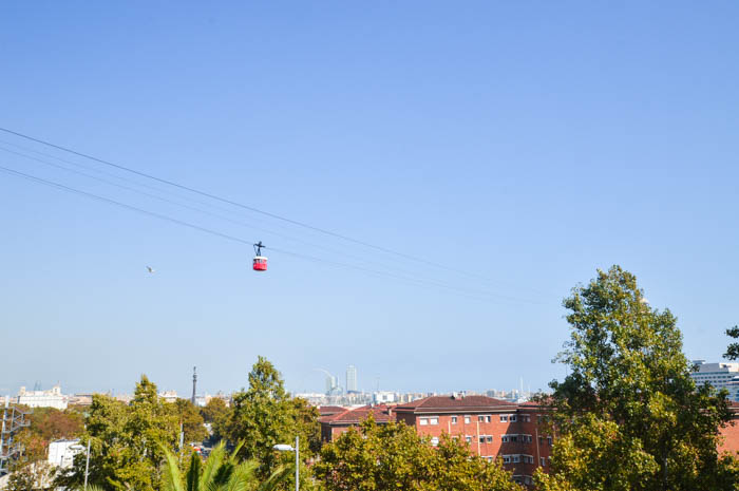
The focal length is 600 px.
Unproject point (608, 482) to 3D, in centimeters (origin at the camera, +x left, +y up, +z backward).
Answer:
(-979, -968, -2444)

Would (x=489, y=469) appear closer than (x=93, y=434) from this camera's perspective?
Yes

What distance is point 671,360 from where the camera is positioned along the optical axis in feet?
85.8

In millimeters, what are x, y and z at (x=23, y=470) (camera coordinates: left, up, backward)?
(34733, -22590, -59969)

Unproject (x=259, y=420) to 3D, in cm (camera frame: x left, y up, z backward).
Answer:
(703, -1116, -3803)

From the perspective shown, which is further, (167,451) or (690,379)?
(690,379)

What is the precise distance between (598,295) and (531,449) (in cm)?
3307

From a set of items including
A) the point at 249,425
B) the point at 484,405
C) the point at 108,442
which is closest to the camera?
the point at 249,425

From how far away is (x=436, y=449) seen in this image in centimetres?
3312

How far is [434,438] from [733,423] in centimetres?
4499

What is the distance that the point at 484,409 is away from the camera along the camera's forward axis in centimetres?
6838

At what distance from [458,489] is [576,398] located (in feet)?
40.9

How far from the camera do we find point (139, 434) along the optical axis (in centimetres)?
3853

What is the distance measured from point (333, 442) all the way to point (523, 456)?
127 ft

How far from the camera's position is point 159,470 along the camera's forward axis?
38344 mm

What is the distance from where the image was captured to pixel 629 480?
23.2m

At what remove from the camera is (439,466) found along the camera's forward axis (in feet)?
102

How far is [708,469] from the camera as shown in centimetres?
2244

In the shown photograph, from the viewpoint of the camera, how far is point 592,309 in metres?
38.4

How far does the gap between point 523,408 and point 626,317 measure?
37.0 metres

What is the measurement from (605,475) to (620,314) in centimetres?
1317

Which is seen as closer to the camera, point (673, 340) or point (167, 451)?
point (167, 451)

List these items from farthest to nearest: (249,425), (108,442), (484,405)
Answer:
(484,405) → (108,442) → (249,425)
